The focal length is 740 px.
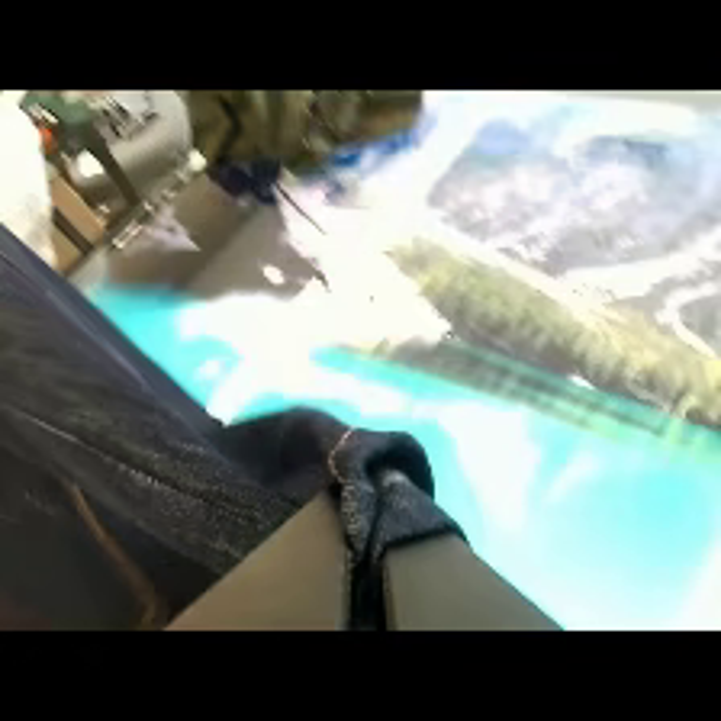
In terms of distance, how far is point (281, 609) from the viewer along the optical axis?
0.353 feet

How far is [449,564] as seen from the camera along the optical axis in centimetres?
12.4
